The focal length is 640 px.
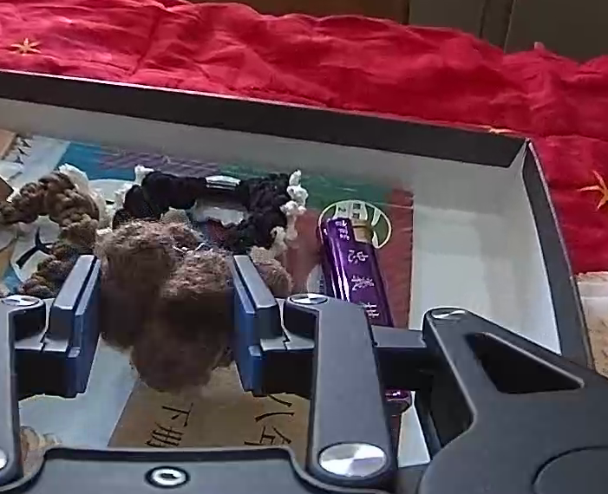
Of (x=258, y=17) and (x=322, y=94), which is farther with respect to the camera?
(x=258, y=17)

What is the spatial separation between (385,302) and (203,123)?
116 millimetres

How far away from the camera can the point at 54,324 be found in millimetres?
98

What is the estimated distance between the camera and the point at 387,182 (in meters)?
0.28

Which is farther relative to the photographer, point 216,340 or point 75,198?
point 75,198

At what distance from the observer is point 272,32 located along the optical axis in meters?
0.39

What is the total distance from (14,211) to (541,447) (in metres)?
0.22

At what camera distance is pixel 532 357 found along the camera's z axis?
0.09 m

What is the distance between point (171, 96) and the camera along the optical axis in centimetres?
27.1

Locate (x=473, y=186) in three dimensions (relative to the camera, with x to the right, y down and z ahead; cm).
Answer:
(7.4, -2.4, 27.5)

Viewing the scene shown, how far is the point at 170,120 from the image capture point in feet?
0.91

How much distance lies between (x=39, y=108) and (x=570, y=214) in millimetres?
257

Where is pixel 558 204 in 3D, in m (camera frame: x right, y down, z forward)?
(0.124, -0.015, 0.296)

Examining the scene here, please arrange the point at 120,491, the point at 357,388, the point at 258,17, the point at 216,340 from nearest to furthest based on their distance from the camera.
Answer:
1. the point at 120,491
2. the point at 357,388
3. the point at 216,340
4. the point at 258,17

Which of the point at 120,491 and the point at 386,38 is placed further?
the point at 386,38

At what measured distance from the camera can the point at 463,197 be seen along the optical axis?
0.28 meters

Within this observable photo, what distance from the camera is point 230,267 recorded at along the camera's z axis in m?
0.13

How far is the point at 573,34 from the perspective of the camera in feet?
3.92

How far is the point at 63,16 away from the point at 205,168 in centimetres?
20.9

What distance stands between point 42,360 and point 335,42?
33.8cm

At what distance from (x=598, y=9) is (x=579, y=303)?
1193 millimetres

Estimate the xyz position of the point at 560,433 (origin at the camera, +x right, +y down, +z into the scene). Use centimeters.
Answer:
(2.9, 2.2, 6.7)

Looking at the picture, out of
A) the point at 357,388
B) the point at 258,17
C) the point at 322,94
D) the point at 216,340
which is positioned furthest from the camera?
the point at 258,17
